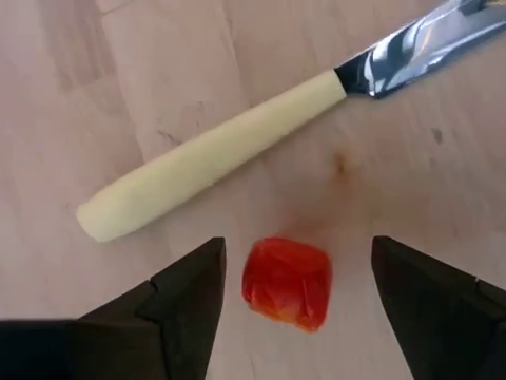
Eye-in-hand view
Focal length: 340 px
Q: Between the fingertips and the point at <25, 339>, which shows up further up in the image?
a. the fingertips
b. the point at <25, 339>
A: a. the fingertips
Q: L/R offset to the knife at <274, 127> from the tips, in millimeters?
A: left by 7 millimeters
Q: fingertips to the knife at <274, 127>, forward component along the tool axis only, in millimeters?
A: 17 millimeters
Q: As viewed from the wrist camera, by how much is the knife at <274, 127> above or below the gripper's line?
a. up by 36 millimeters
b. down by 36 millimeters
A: a. up by 36 millimeters
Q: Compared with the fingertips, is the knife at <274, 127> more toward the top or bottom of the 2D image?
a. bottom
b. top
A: b. top
